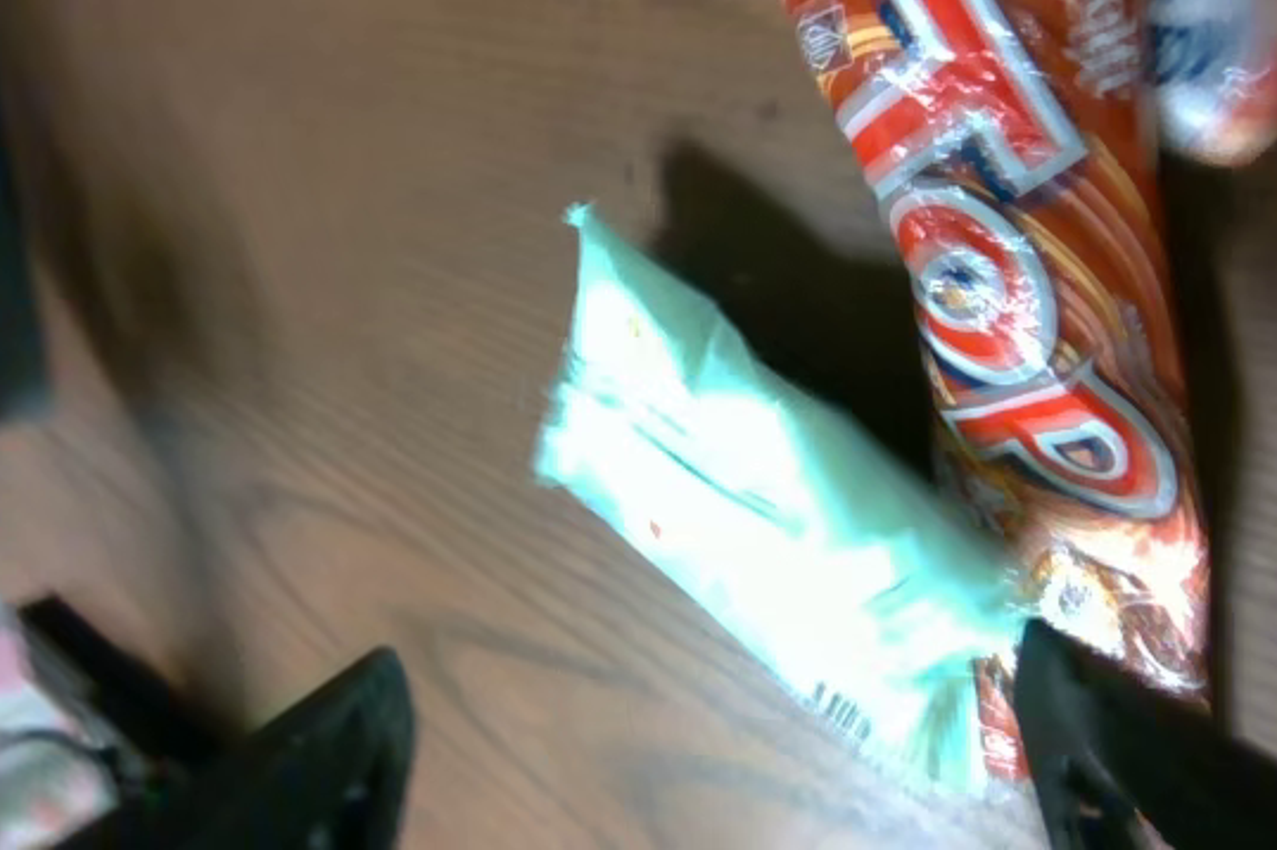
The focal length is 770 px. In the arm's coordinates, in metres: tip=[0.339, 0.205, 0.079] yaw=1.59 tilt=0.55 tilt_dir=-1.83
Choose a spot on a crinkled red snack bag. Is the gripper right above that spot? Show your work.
Crinkled red snack bag: pixel (981, 86)
Going straight down, the gripper lands at: (836, 552)
Gap right in the picture: about 0.014 m
Gap up in the picture: about 0.076 m
Picture right, in the arm's axes = (cos(yaw), sin(yaw)) = (cos(1.59), sin(1.59)) = (-0.019, 1.000)
Picture up, in the arm's axes = (-sin(yaw), cos(yaw)) = (-1.000, -0.019)
Move = gap right * picture right + gap up * picture up = 0.014 * (-0.019, 1.000) + 0.076 * (-1.000, -0.019) = (-0.076, 0.013) m
Goal = tip + move = (0.339, 0.205) + (-0.076, 0.013) = (0.263, 0.218) m
Length of the move = sqrt((-0.076)^2 + 0.013^2) = 0.077 m
Lined up (within 0.02 m)? 0.077 >= 0.02, so no
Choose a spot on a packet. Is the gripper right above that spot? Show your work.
Packet: pixel (734, 478)
Going straight down, the gripper lands at: (836, 552)
Gap right in the picture: about -0.021 m
Gap up in the picture: about 0.009 m
Picture right, in the arm's axes = (cos(yaw), sin(yaw)) = (cos(1.59), sin(1.59)) = (-0.019, 1.000)
Picture up, in the arm's axes = (-sin(yaw), cos(yaw)) = (-1.000, -0.019)
Move = gap right * picture right + gap up * picture up = -0.021 * (-0.019, 1.000) + 0.009 * (-1.000, -0.019) = (-0.009, -0.021) m
Goal = tip + move = (0.339, 0.205) + (-0.009, -0.021) = (0.330, 0.184) m
Length of the move = sqrt((-0.009)^2 + (-0.021)^2) = 0.023 m
Lined up (within 0.02 m)? 0.023 >= 0.02, so no
